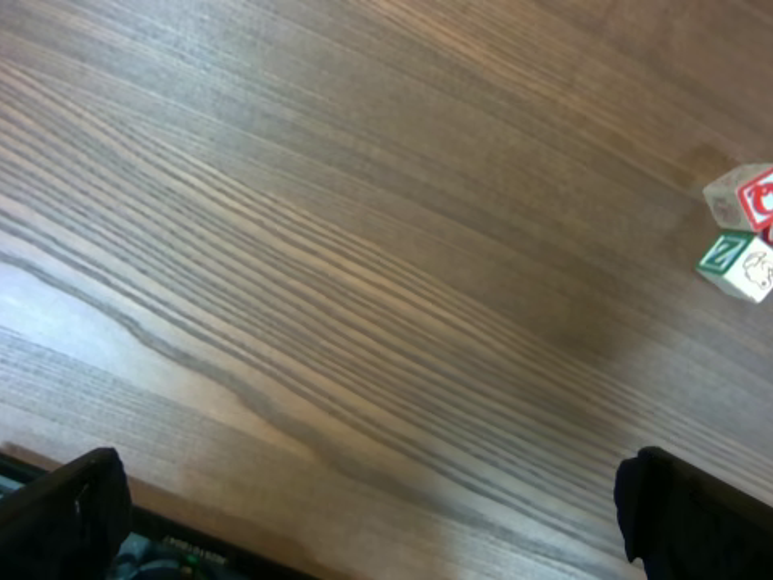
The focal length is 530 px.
Quick check: fingertips to the pale wooden cube at 743,266, along the approach axis, how far? Measure in cm.
21.3
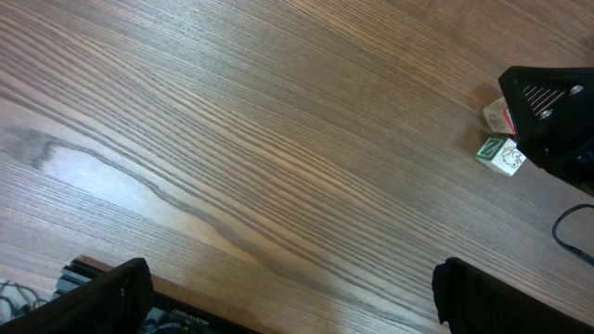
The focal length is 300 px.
Quick check: fingertips to the pale wooden cube at 499,156, along the approach axis, how far? Measure in cm.
21.3
